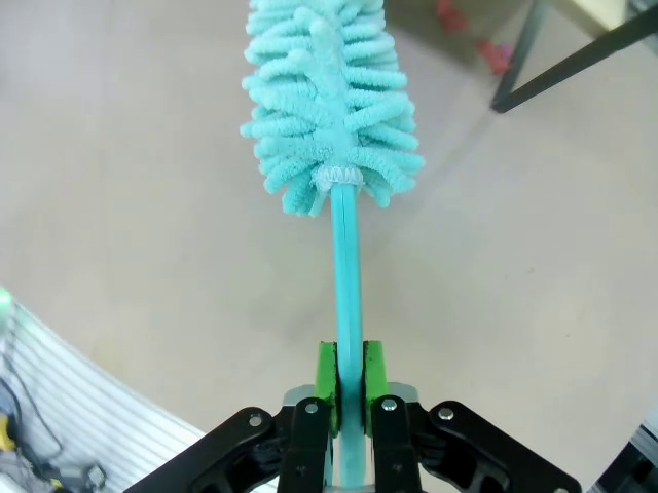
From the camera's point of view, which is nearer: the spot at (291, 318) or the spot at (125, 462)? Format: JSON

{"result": "spot at (291, 318)"}

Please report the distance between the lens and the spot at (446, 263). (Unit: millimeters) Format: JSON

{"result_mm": 290}

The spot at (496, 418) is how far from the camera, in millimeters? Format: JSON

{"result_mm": 313}

